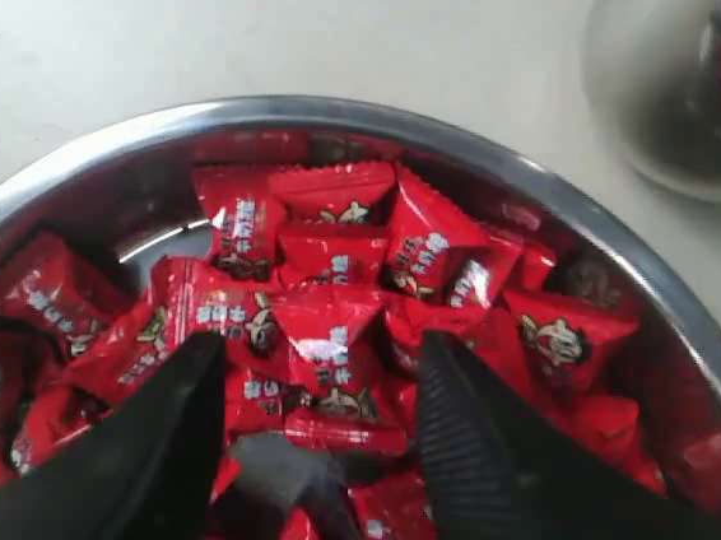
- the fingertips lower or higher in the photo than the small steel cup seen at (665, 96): lower
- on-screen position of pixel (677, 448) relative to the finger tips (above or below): below
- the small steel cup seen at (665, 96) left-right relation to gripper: right
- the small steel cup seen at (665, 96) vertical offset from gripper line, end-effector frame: up by 48 mm
